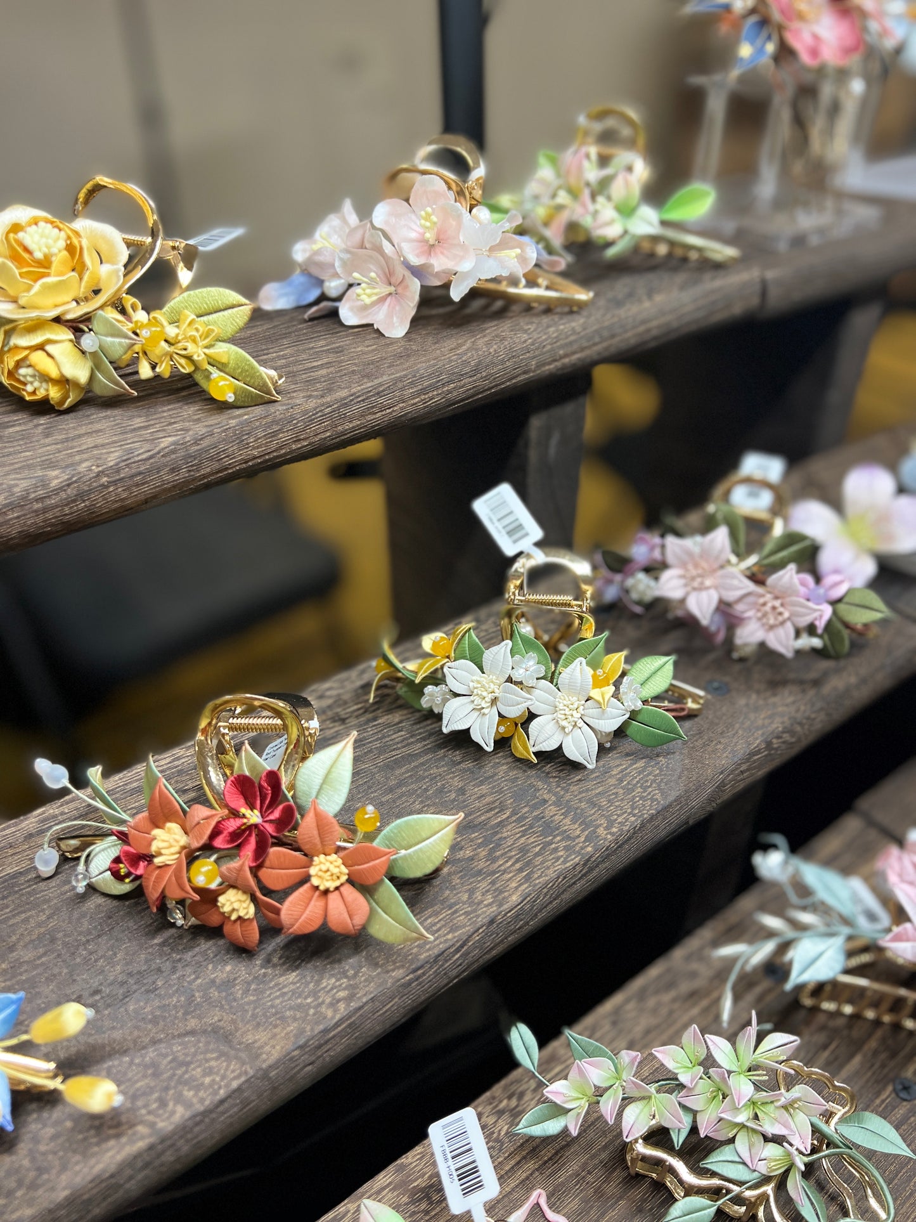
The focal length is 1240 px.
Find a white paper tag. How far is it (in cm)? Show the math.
Pixel: (508, 520)
Edge pixels: (486, 493), (539, 559)
Span in pixels = sqrt((539 - 486)^2 + (559 - 493)^2) = 85 px
Actual span ≈ 3.3 cm
Depth = focal length * actual span / span in pixels = 1240 * 3.3 / 85 = 48.1 cm
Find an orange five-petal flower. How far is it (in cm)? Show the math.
Pixel: (168, 843)
Edge pixels: (154, 910), (160, 777)
Span in pixels = sqrt((160 - 154)^2 + (910 - 777)^2) = 133 px
Actual span ≈ 4.2 cm
Depth = focal length * actual span / span in pixels = 1240 * 4.2 / 133 = 39.2 cm
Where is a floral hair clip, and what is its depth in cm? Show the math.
Pixel: (255, 835)
Edge pixels: (54, 827), (446, 853)
Span in pixels = sqrt((446 - 54)^2 + (853 - 827)^2) = 393 px
Actual span ≈ 12.4 cm
Depth = focal length * actual span / span in pixels = 1240 * 12.4 / 393 = 39.1 cm
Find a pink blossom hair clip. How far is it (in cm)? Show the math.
Pixel: (420, 248)
Edge pixels: (262, 290), (530, 238)
Span in pixels = sqrt((530 - 262)^2 + (290 - 238)^2) = 273 px
Actual span ≈ 10.3 cm
Depth = focal length * actual span / span in pixels = 1240 * 10.3 / 273 = 46.8 cm
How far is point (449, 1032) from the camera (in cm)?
56.5
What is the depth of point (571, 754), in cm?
43.9
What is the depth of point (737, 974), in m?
0.539
